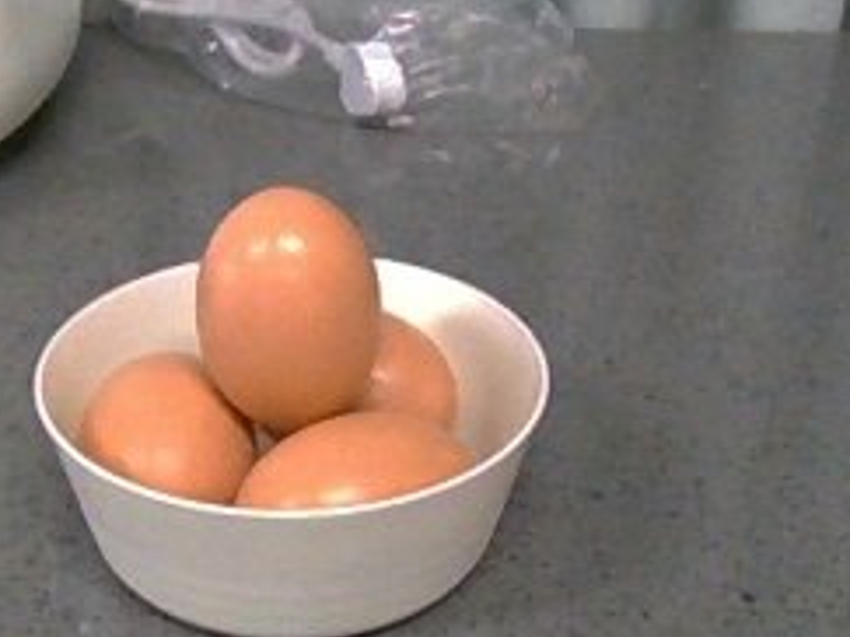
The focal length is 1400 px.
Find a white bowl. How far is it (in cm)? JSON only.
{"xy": [288, 575], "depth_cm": 28.8}
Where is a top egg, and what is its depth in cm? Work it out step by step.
Location: (288, 274)
Endpoints: (288, 187), (288, 432)
Apparent size = 432 - 187 = 245 px
True size ≈ 5.5 cm
Distance = focal length × true size / apparent size = 1400 × 5.5 / 245 = 31.4 cm
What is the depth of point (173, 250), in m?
0.489
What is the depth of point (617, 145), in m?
0.577
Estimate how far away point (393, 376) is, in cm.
34.2
